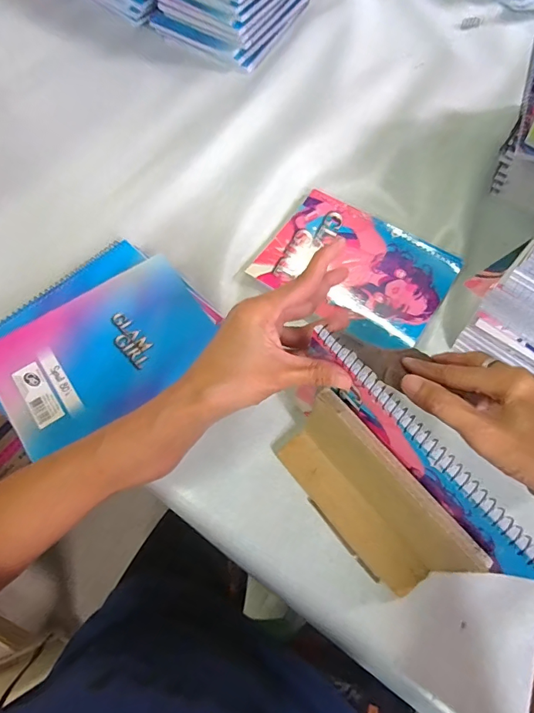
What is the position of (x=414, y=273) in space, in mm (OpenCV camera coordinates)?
(165, -93, 485)

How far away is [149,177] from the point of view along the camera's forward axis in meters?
0.566

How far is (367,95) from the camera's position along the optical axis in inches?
24.34

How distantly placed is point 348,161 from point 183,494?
1.511ft

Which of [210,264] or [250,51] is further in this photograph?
[250,51]

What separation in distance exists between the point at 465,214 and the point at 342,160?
0.564ft

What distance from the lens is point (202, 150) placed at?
0.576 metres

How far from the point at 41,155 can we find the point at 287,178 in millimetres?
340

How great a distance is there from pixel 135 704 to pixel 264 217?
470mm

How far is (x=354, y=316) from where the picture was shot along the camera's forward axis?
46.2 cm

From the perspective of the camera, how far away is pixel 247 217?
1.729 ft

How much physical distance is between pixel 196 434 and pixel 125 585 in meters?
0.342

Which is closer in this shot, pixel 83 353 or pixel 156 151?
pixel 83 353

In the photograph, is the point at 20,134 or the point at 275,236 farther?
the point at 20,134

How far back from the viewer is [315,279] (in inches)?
12.00

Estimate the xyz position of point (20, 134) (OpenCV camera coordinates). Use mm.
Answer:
(-345, -310, 607)

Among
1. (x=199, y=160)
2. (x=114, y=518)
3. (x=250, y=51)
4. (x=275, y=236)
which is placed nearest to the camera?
(x=275, y=236)

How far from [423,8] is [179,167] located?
498 millimetres

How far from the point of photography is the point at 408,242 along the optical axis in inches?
19.70

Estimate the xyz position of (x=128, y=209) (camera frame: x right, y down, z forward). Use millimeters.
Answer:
(-174, -184, 543)

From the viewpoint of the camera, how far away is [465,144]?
1.914ft

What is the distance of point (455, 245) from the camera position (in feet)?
1.692

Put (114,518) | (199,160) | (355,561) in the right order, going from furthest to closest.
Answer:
(114,518) → (199,160) → (355,561)
